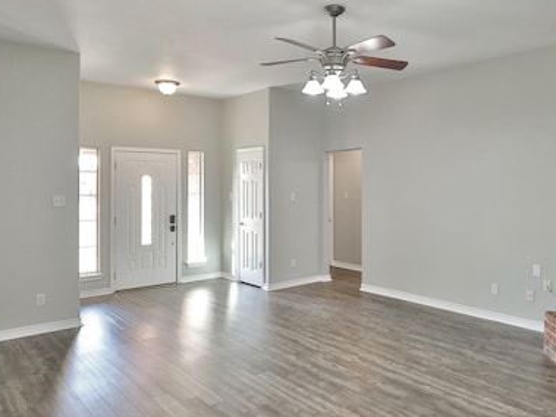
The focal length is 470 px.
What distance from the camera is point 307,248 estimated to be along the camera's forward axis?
7042 mm

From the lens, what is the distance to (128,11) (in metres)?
3.79

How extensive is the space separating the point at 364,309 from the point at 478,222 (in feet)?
5.53

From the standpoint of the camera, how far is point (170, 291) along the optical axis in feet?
22.5

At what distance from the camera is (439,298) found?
5.52m

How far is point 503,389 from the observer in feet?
10.7

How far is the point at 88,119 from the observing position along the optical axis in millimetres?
6591

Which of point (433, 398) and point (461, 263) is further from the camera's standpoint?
point (461, 263)

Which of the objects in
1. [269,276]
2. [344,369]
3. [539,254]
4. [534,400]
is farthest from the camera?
[269,276]

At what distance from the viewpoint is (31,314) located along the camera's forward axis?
5002 mm

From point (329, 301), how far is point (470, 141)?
8.61 feet

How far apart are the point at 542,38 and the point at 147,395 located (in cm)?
450

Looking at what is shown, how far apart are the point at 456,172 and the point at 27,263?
15.2 ft

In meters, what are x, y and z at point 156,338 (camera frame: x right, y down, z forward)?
(-1.14, 1.24, 4.77)

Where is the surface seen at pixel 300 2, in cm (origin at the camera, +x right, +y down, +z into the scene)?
(17, -154, 341)

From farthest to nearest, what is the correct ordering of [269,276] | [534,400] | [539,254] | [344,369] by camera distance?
[269,276] > [539,254] > [344,369] > [534,400]

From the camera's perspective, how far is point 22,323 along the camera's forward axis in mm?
4958

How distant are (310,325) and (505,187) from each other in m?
2.55

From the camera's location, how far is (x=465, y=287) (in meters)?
5.19

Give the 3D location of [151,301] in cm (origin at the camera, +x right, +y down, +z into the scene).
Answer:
(-157, 117, 628)

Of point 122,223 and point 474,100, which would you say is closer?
point 474,100

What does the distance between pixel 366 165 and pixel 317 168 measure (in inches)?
35.5

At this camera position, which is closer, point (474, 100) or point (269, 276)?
point (474, 100)
